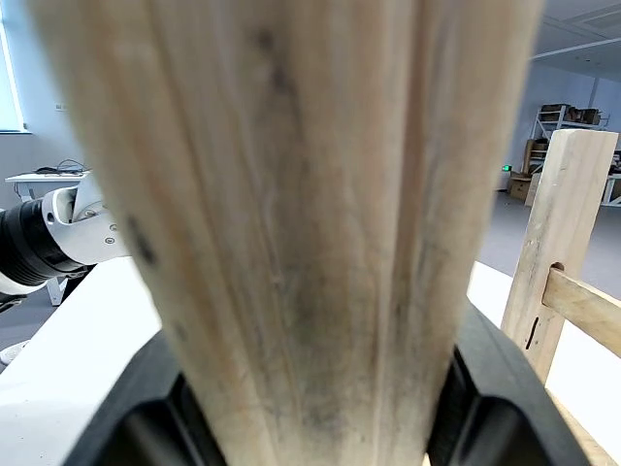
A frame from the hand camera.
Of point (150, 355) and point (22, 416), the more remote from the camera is point (22, 416).
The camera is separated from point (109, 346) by 0.339 meters.
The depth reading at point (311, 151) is 0.041 meters.
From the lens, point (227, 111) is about 0.039 meters away.
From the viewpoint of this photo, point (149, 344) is 0.065 meters away.
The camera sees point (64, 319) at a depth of 0.389 meters.
